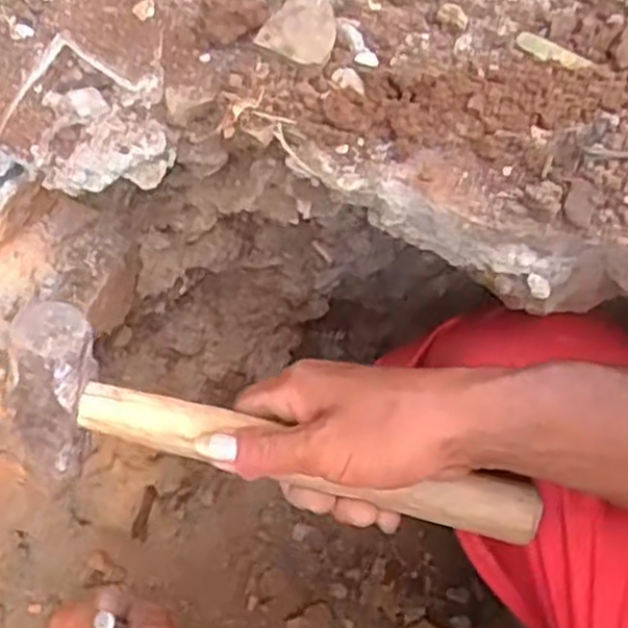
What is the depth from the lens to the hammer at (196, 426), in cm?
42.2
